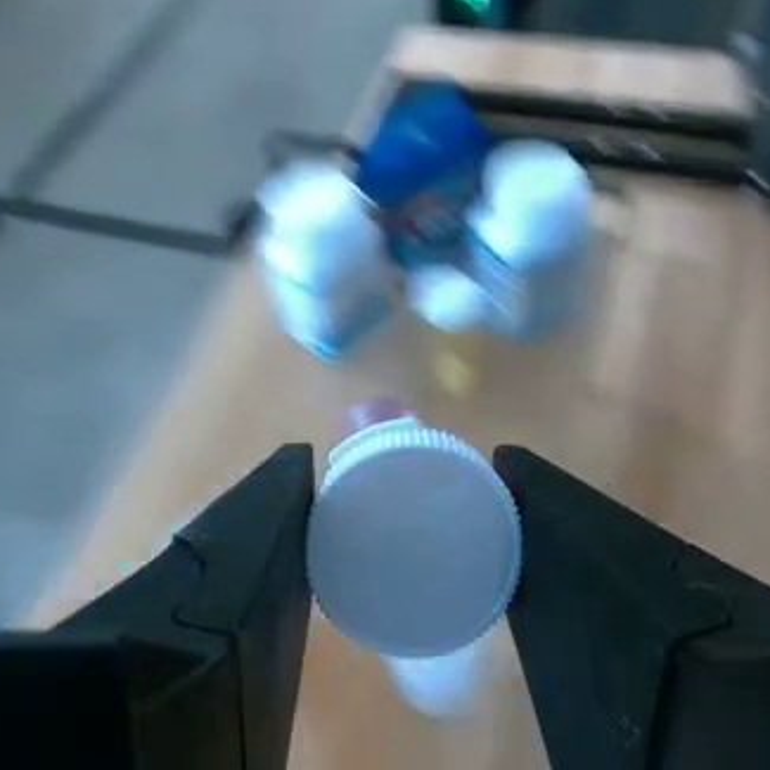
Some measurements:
> A robot reported the white cap seen at <413, 553> as the more distant object compared with the white-capped bottle seen at <323, 257>. Was that report accurate?
1: no 2: yes
1: no
> Stretching a string straight from the camera to each, which of the white-capped bottle seen at <323, 257> or the white cap seen at <413, 553> needs less string?
1: the white-capped bottle 2: the white cap
2: the white cap
